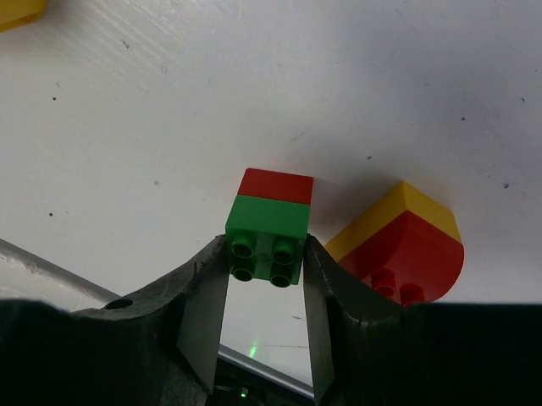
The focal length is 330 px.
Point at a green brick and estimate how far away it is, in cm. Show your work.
Pixel: (266, 228)
Endpoints: (226, 235), (303, 247)
Size in pixels = √((303 - 226)² + (247 - 235)²) = 78 px
Real size ≈ 3.0 cm
Depth = focal length × real size / size in pixels = 330 × 3.0 / 78 = 12.7 cm
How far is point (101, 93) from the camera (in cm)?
14.2
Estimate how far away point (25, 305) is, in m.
0.04
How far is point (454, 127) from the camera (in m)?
0.13
